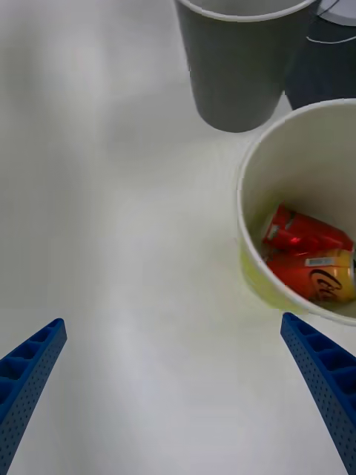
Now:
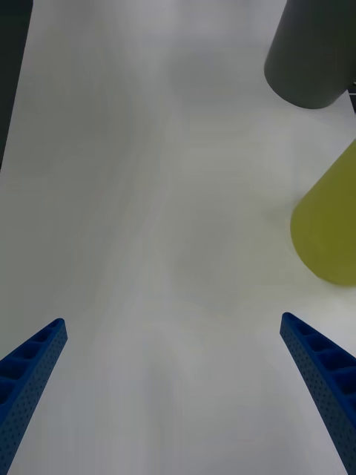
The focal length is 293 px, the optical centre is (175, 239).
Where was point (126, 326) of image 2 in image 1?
[107, 390]
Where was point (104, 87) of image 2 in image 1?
[56, 177]
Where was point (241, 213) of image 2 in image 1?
[192, 262]
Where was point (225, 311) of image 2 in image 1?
[189, 360]
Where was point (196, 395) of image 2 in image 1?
[173, 440]
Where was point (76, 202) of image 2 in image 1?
[51, 290]
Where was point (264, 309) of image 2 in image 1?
[224, 350]
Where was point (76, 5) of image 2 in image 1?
[23, 106]
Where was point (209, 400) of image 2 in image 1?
[185, 443]
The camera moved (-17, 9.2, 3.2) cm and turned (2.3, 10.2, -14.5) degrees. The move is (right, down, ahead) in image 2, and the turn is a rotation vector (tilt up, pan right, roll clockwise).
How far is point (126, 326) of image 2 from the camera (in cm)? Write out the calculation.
Match in image 1: (107, 390)
Lens distortion: small
Corrected for the turn = (107, 390) rotated by (-2.3, -10.2, 14.5) degrees = (5, 386)
Parallax in x = 5 - 126 = -121 px
Pixels from centre = 5 - 175 = -170 px
Depth = (focal length * move right - pixels from centre * move ahead) / parallax = (293 * (-17) - (-170) * 3.2) / (-121) = (-4981 - (-544)) / (-121) = -4437 / (-121) = 36.7 cm
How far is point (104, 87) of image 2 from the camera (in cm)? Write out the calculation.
Match in image 1: (56, 177)
Lens distortion: small
Corrected for the turn = (56, 177) rotated by (-2.3, -10.2, 14.5) degrees = (12, 147)
Parallax in x = 12 - 104 = -92 px
Pixels from centre = 12 - 175 = -163 px
Depth = (focal length * move right - pixels from centre * move ahead) / parallax = (293 * (-17) - (-163) * 3.2) / (-92) = (-4981 - (-521.6)) / (-92) = -4459.4 / (-92) = 48.5 cm
